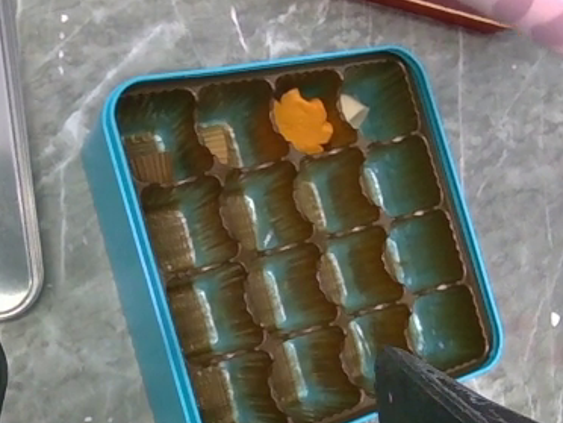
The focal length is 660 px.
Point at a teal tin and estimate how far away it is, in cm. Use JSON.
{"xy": [297, 256], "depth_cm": 35.2}
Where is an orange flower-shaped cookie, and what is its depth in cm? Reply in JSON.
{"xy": [301, 123], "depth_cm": 35.1}
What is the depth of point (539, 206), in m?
0.46
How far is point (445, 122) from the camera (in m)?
0.43
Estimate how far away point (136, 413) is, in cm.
33.1
